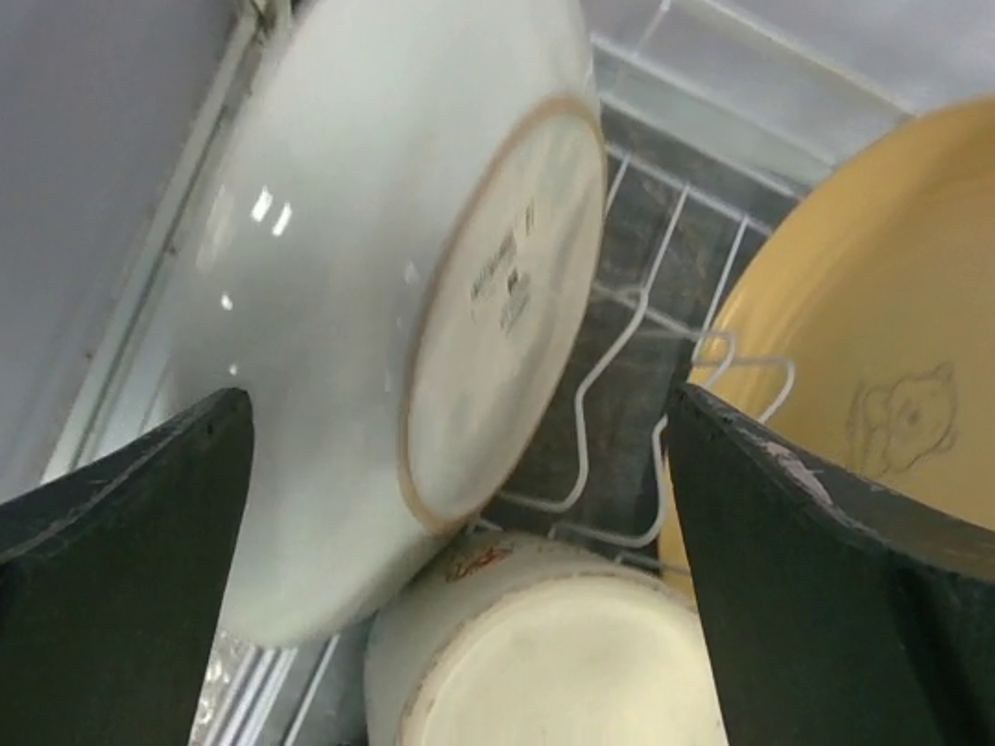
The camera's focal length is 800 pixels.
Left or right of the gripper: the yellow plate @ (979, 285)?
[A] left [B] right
B

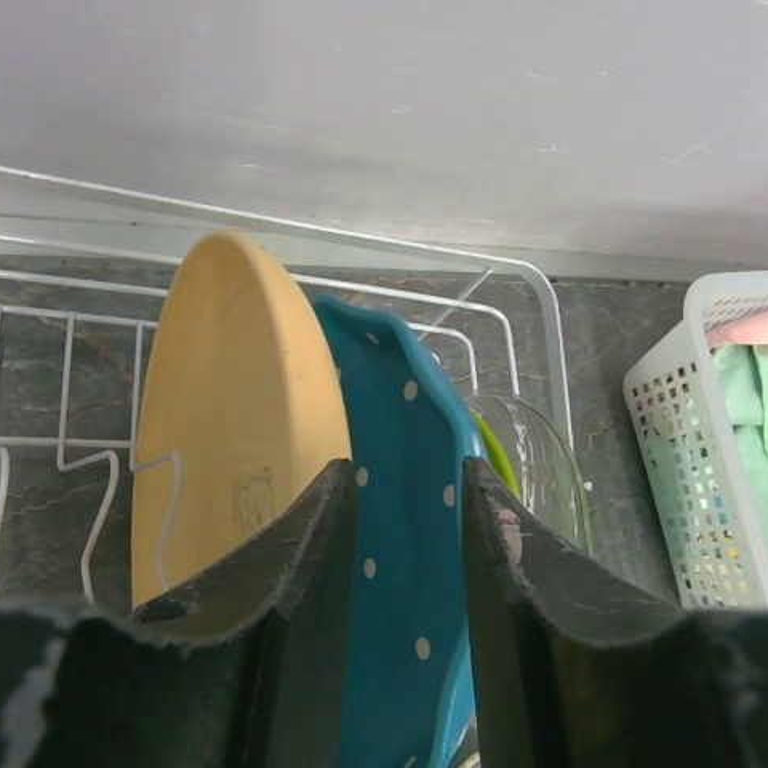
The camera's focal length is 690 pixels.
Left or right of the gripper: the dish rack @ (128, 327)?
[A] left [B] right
A

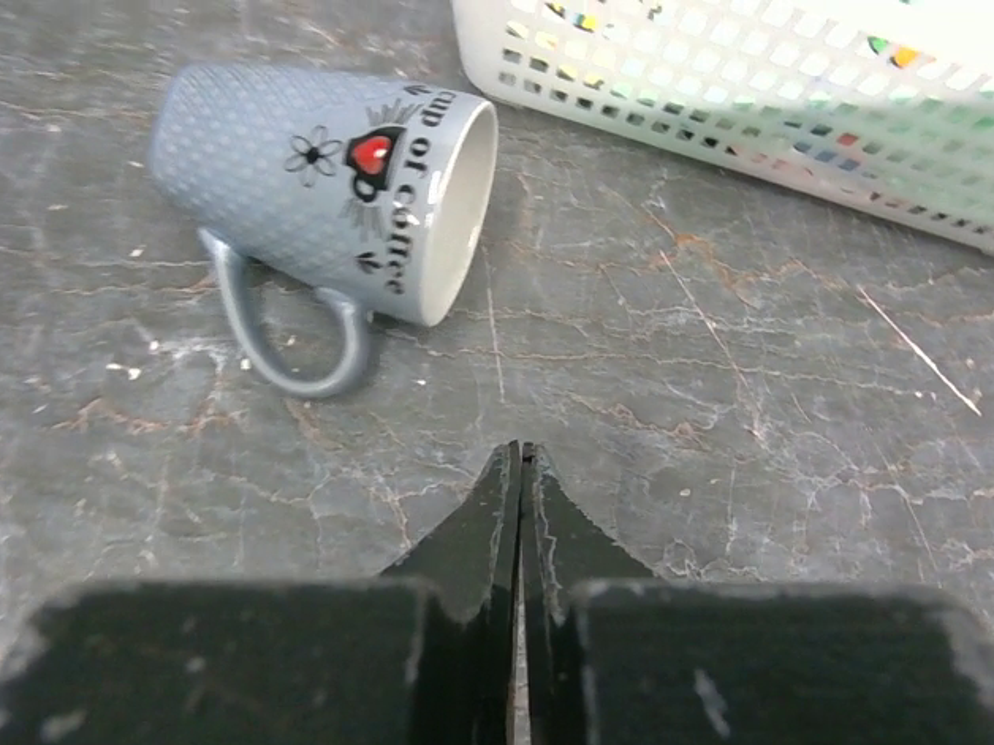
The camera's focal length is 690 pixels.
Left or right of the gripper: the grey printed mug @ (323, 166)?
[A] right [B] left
B

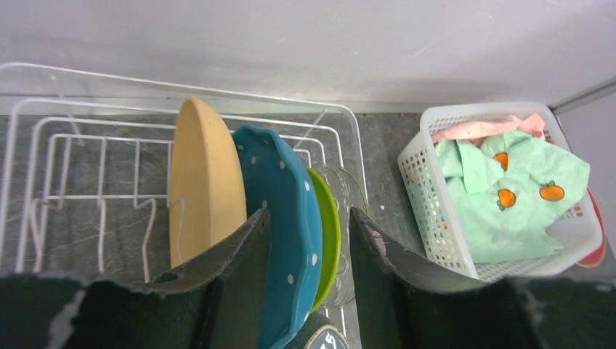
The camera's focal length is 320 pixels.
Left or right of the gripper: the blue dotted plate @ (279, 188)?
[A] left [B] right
A

